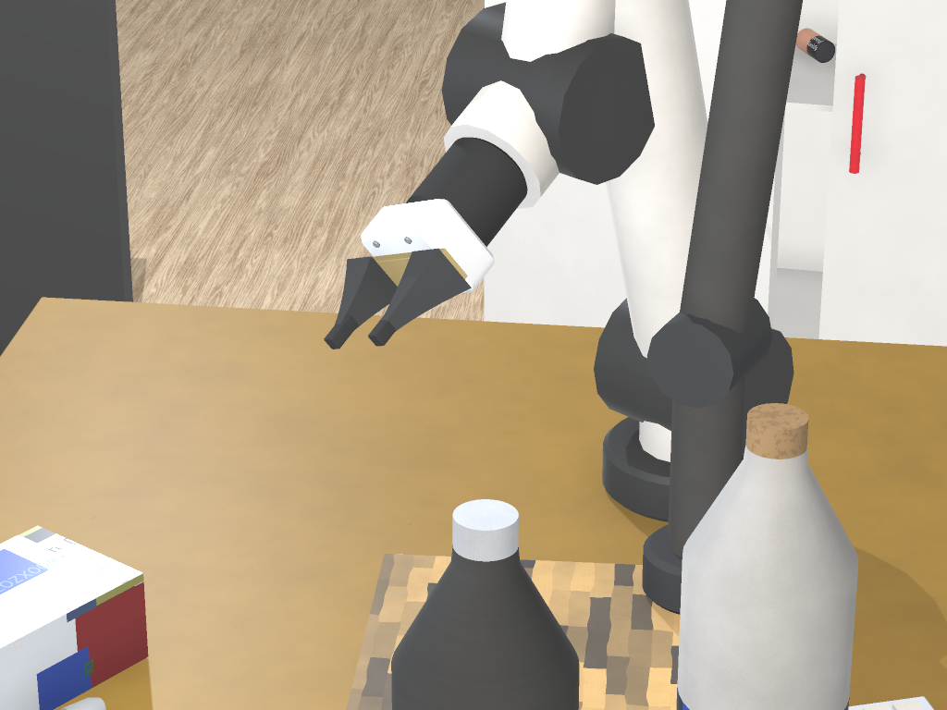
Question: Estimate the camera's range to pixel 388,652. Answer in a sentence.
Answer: The camera's distance to pixel 388,652 comes out to 1.69 meters.

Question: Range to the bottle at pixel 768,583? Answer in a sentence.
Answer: Looking through the camera, the bottle at pixel 768,583 is about 1.29 meters away.

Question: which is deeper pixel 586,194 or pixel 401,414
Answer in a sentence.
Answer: Comparing how far pixel 586,194 and pixel 401,414 are from the camera, the farther is pixel 586,194.

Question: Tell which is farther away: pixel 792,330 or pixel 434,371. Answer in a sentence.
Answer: Looking at pixel 792,330 and pixel 434,371, the one further back is pixel 792,330.

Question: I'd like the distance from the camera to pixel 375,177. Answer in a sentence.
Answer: Relative to the camera, pixel 375,177 sits at a depth of 4.27 meters.

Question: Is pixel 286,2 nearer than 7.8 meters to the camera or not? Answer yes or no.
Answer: yes

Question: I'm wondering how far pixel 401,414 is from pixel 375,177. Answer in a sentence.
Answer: Pixel 401,414 lies at a distance from pixel 375,177 of about 2.29 meters.

